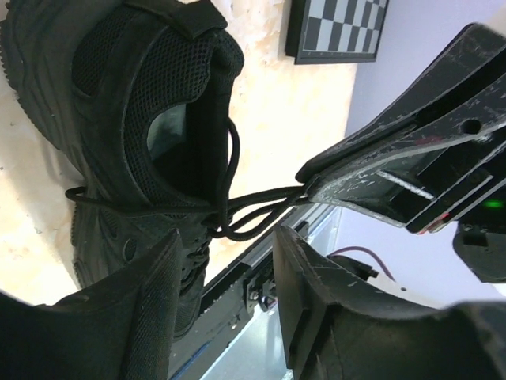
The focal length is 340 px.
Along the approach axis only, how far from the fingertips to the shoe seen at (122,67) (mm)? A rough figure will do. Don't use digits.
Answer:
forty-seven millimetres
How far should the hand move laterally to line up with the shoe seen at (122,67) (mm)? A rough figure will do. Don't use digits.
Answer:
left: forty-five millimetres
